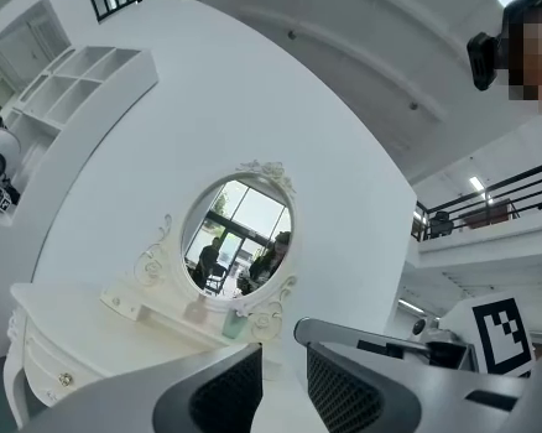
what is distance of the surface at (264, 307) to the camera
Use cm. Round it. 69
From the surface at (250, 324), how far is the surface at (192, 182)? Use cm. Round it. 65
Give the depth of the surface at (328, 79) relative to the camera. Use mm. 3856
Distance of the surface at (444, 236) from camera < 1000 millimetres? no
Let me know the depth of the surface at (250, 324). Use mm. 653
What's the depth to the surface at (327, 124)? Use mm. 1072
